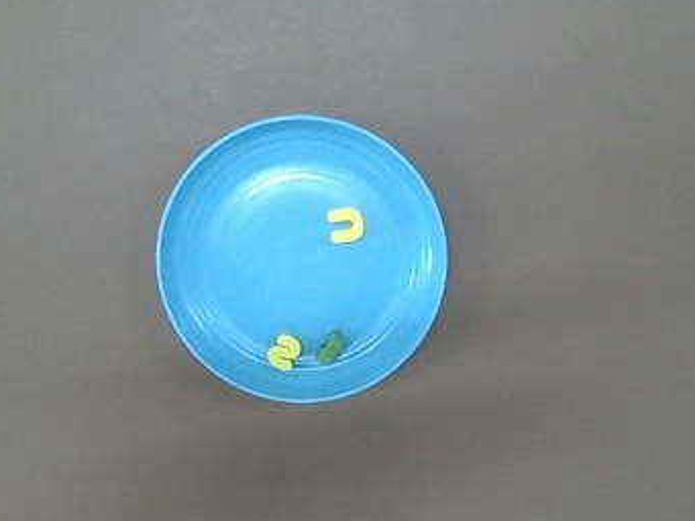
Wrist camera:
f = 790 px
3D distance between pixel (x=494, y=35) and the blue plate at (x=198, y=237): 24.5 centimetres
3D distance between pixel (x=159, y=509) and pixel (x=96, y=147): 27.0 centimetres
3D distance between pixel (x=416, y=149) and pixel (x=172, y=344): 22.3 centimetres
3D distance between pixel (x=151, y=243) and pixel (x=608, y=239): 32.4 centimetres
pixel (x=494, y=35) distance to camera: 55.0 centimetres
estimated depth of the blue plate at (x=198, y=237): 54.5 centimetres
range to pixel (x=172, y=344): 56.5 centimetres
pixel (x=608, y=239) camera distance: 56.9 centimetres
